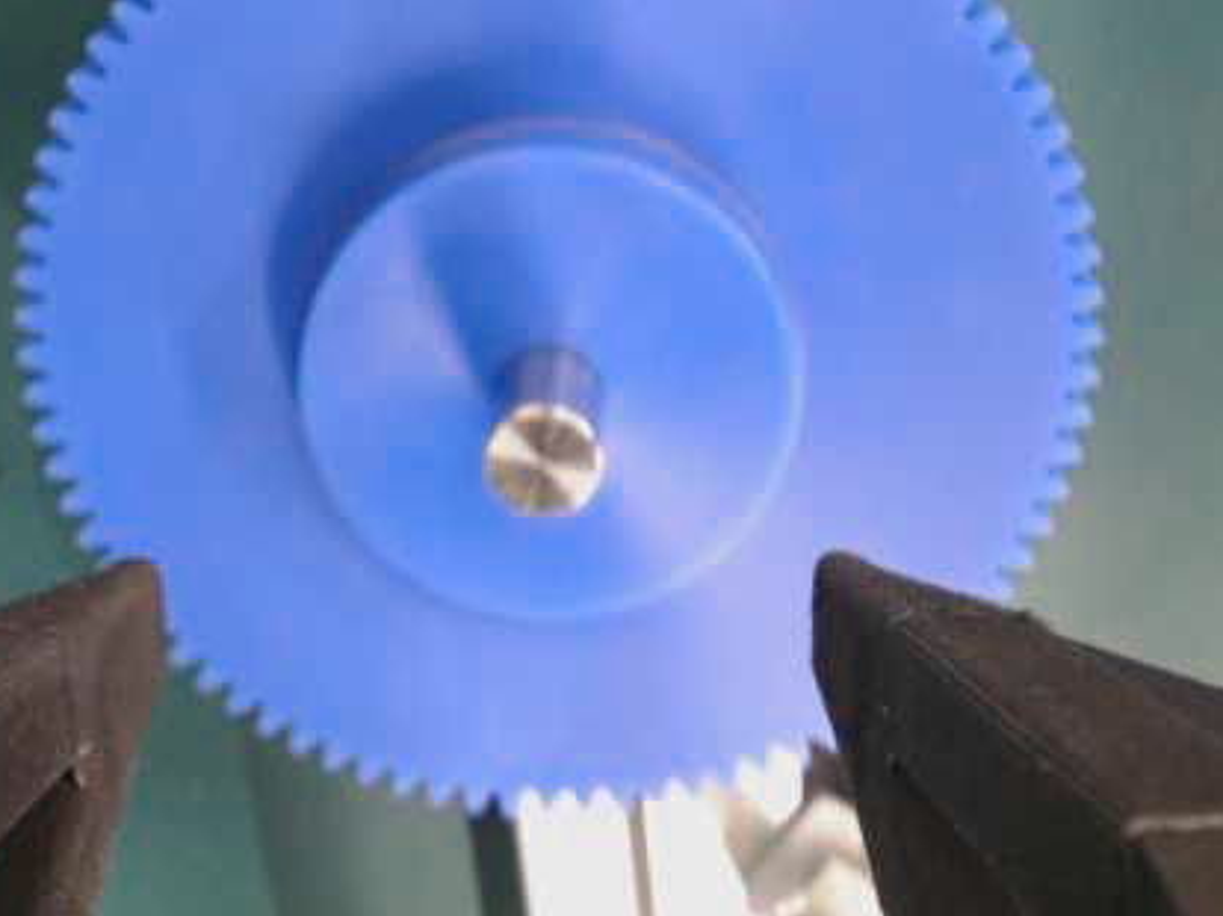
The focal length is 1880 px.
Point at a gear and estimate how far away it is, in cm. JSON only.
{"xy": [559, 237], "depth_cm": 20.2}
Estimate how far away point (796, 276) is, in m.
0.212
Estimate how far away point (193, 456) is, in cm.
22.5
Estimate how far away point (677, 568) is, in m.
0.218
